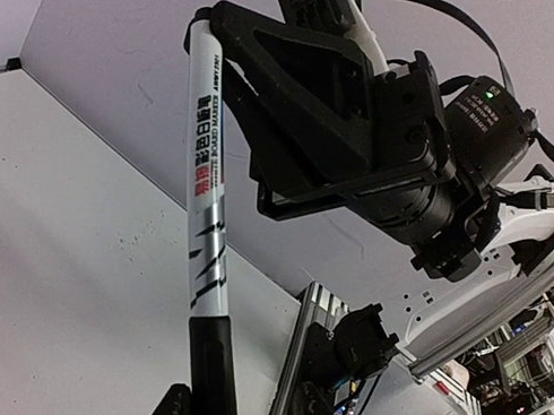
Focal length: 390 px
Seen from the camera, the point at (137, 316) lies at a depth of 17 inches.
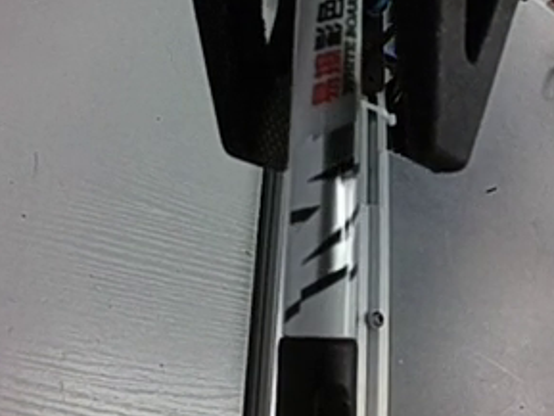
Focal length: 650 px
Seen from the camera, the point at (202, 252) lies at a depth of 16 inches.
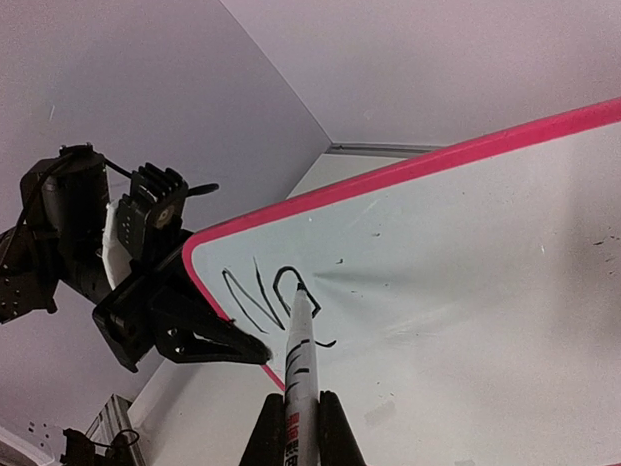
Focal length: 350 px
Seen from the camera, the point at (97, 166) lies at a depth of 9 inches.
